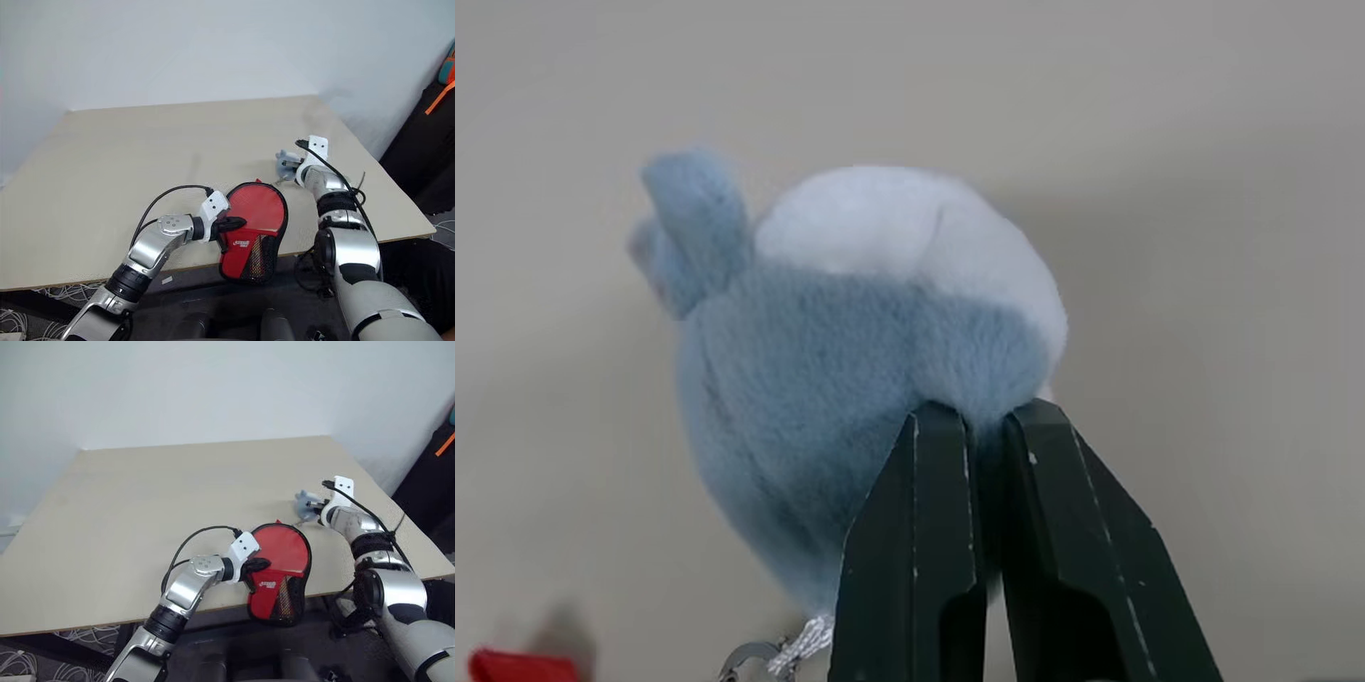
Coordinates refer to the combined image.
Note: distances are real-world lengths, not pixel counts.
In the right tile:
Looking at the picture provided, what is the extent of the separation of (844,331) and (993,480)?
30mm

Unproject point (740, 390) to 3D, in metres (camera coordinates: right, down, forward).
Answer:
(-0.026, 0.008, 0.097)

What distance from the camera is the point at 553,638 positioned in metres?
0.157

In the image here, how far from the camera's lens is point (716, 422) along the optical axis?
0.100m

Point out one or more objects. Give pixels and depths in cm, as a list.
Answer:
- small blue-grey plush toy (839, 363): 9.2 cm

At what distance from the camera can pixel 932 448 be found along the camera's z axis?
0.076m

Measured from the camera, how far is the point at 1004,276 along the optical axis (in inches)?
3.68

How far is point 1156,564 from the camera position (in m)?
0.064

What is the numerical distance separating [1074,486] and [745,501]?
0.053m

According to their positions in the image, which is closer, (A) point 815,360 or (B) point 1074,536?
(B) point 1074,536

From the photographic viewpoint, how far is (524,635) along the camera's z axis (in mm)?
159

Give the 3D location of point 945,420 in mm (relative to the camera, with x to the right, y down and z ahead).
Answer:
(4, 10, 81)

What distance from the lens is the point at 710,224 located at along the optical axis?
10.2 centimetres

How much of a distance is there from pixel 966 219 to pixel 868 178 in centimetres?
2.0

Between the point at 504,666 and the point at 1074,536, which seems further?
the point at 504,666

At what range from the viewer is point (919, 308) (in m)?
0.090

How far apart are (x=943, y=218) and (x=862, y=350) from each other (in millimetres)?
27

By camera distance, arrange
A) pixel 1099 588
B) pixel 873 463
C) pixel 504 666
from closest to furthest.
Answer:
pixel 1099 588 → pixel 873 463 → pixel 504 666
